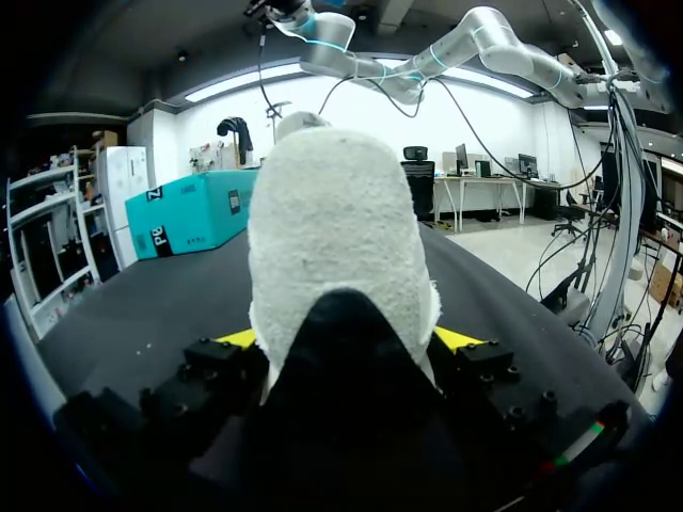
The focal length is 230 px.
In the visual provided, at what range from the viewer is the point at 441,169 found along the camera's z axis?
3.12 metres

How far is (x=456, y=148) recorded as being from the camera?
2.85 metres

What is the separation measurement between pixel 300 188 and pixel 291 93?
3.54m

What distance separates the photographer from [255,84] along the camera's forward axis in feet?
8.37

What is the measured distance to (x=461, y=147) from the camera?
2.67 meters

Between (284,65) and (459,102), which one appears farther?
(459,102)

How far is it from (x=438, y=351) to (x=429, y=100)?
3738mm

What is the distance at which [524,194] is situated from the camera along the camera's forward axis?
8.794 ft

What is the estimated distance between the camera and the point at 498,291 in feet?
0.56

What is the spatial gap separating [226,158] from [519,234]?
4.29 m

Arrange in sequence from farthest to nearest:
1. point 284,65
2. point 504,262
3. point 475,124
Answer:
point 475,124, point 284,65, point 504,262

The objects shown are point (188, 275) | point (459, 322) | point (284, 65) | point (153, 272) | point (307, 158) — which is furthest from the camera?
point (284, 65)

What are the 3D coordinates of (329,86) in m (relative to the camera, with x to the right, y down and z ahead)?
(-0.249, -2.381, 2.625)

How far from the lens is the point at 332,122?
110.51 inches

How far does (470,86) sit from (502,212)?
2.24m

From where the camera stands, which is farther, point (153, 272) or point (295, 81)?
point (295, 81)

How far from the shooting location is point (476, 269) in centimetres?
21.8

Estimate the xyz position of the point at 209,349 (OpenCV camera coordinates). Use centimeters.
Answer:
(-4.9, 3.6, 6.5)

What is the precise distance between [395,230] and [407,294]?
17 millimetres

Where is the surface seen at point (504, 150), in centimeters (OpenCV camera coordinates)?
(275.1, -174.7, 292.0)

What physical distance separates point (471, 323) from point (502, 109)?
445.5 centimetres

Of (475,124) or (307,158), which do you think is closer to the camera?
(307,158)

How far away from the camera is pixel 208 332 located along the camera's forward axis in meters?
0.16
